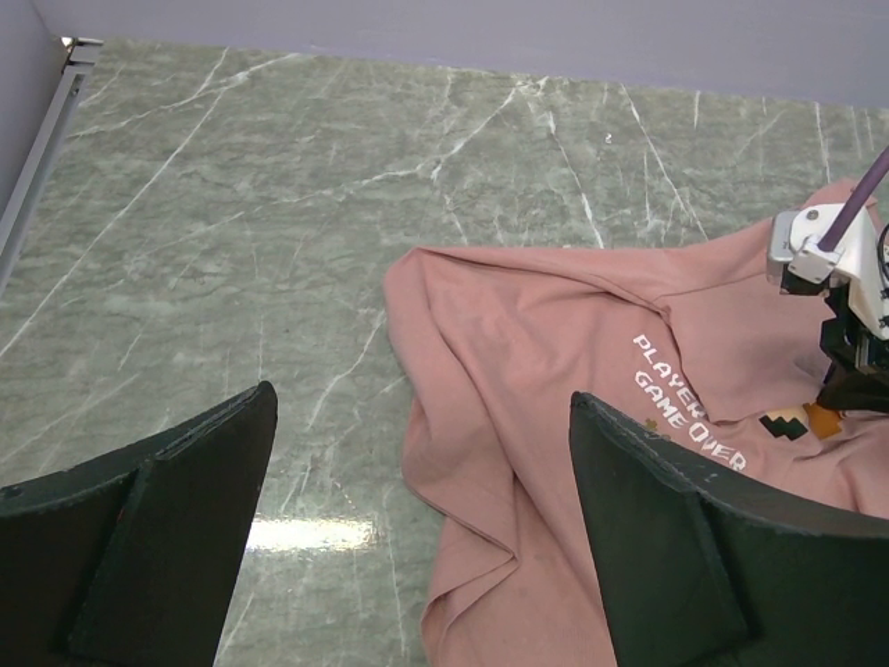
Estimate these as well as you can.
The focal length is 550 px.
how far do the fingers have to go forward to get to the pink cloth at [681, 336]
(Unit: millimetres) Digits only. 205
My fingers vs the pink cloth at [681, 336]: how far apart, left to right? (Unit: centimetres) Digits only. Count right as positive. 20.0
